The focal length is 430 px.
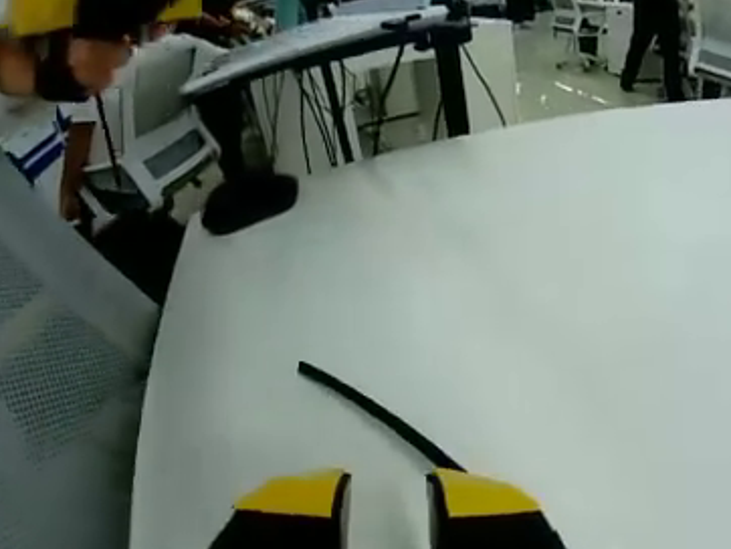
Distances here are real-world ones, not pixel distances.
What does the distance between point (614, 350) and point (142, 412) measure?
0.907 feet

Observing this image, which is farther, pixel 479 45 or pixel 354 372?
pixel 479 45

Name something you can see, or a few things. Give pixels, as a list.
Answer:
- cable (366, 404)

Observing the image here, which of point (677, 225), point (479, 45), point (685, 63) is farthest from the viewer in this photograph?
point (685, 63)

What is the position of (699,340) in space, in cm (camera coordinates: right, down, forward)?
(18.4, 3.6, 18.1)

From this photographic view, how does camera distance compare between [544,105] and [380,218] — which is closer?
[380,218]

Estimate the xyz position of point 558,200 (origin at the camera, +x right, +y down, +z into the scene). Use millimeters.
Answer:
(157, -61, 320)

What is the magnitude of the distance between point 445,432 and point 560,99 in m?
3.316

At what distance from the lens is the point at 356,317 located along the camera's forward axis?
25.9 centimetres

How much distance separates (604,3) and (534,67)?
1.053m

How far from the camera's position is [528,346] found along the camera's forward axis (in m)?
0.213

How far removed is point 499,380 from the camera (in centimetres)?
20.0

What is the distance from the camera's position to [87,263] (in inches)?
10.90

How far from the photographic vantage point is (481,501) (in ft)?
0.291

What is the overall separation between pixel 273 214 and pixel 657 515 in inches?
14.80

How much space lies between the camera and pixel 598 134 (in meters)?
0.420

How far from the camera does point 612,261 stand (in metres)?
0.249

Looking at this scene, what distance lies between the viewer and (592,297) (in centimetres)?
22.8
